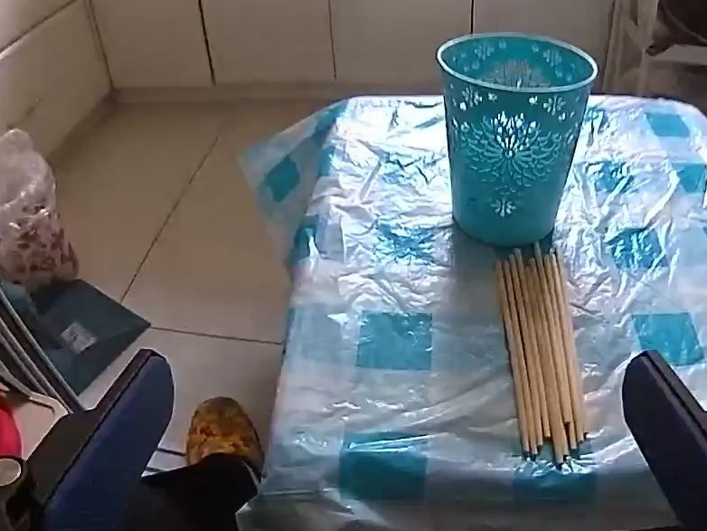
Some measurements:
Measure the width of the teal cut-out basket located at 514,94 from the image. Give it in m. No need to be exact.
~0.12m
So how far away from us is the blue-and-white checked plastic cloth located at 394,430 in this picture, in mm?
~370mm
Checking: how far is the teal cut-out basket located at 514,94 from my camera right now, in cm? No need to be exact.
~42cm
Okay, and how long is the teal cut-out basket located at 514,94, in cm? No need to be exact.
~20cm
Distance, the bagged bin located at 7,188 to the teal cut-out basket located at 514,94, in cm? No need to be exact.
~99cm
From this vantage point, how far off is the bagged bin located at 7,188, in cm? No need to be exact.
~91cm
